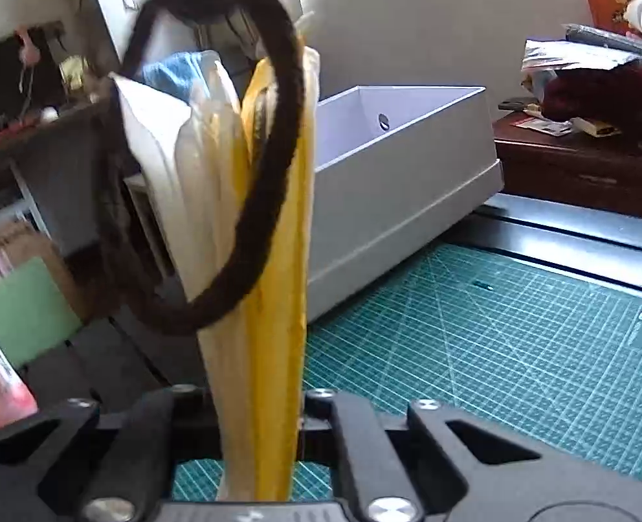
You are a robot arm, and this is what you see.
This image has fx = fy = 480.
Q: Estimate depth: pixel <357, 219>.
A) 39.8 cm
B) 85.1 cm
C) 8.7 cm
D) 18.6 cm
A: A
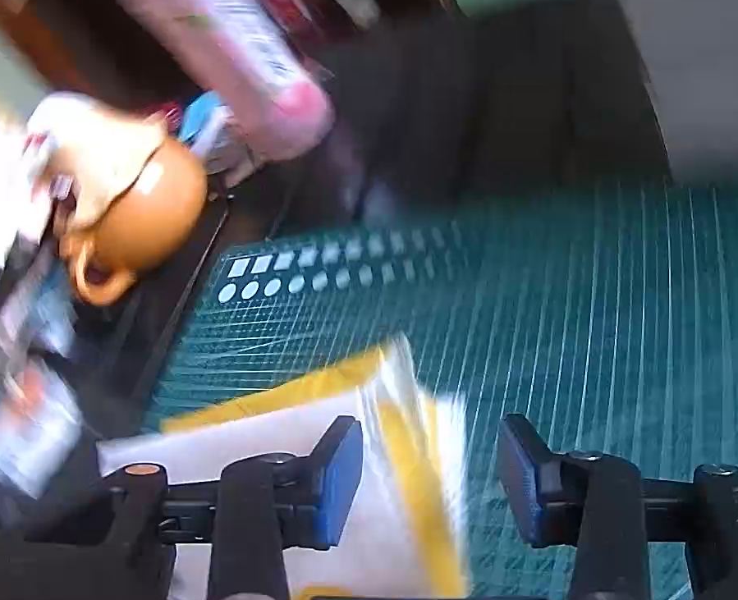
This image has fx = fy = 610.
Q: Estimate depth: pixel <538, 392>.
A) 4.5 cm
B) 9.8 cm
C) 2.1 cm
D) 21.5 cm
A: D
